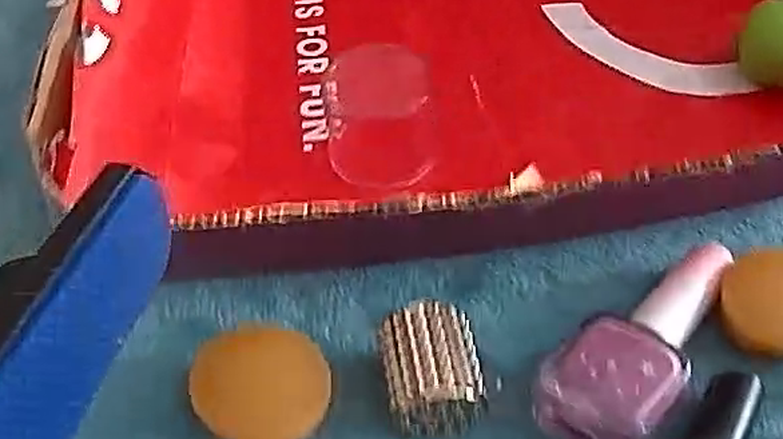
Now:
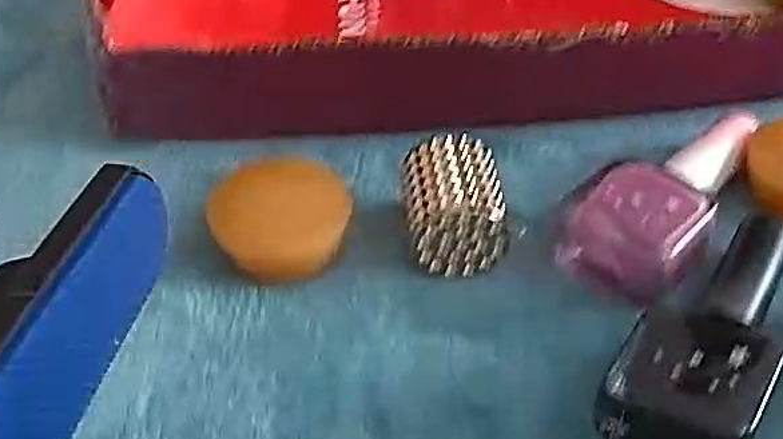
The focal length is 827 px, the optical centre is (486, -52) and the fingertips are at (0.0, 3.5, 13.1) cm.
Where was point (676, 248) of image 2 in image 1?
[650, 414]
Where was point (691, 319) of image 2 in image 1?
out of view
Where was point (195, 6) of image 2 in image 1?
[151, 126]
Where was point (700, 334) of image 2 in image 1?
out of view
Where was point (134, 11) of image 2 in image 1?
[87, 144]
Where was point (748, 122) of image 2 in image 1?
[722, 254]
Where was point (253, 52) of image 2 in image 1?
[218, 223]
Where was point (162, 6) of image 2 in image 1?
[116, 132]
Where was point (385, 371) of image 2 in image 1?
out of view
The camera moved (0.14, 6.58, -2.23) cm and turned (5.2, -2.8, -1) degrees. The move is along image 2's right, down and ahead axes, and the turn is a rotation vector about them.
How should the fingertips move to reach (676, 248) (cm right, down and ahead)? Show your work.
Match in image 1: (650, 414)
Lens distortion: too large to triangulate
Depth by eye ≈ 20.0 cm
Right of the camera ≈ 4.9 cm
Down from the camera ≈ 7.8 cm
From the fingertips = (right, down, depth) − fingertips = (4.9, 7.8, 20.0) − (0.0, 3.5, 13.1) = (4.9, 4.3, 6.9) cm
Would the fingertips close on that exact spot? no
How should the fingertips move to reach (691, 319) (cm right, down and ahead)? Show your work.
Match in image 1: out of view, so can't triangulate
Depth by eye ≈ 17.3 cm
Right of the camera ≈ 4.7 cm
Down from the camera ≈ 8.6 cm
From the fingertips = (right, down, depth) − fingertips = (4.7, 8.6, 17.3) − (0.0, 3.5, 13.1) = (4.7, 5.1, 4.2) cm
Would the fingertips close on that exact spot? no
